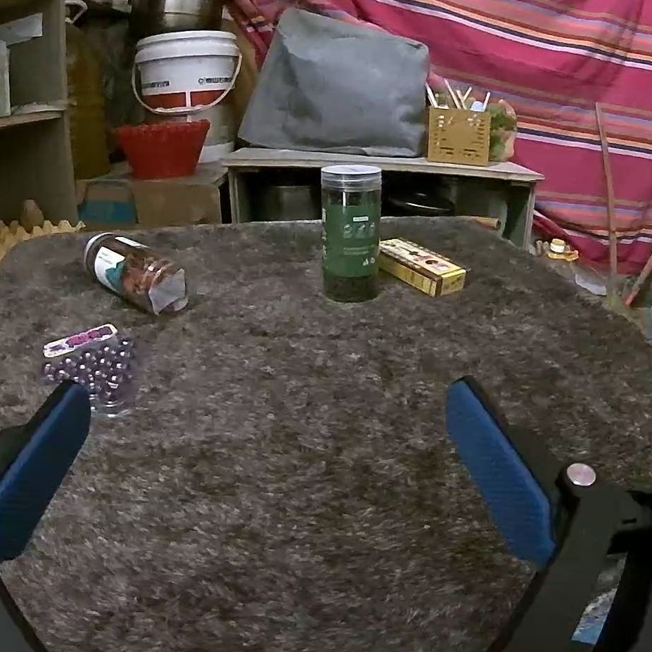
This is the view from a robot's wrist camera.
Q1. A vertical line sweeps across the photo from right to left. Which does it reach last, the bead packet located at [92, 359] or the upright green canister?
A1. The bead packet.

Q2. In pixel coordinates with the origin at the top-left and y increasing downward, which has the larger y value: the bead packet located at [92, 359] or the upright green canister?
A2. The bead packet.

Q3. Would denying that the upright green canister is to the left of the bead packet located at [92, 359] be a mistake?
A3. No.

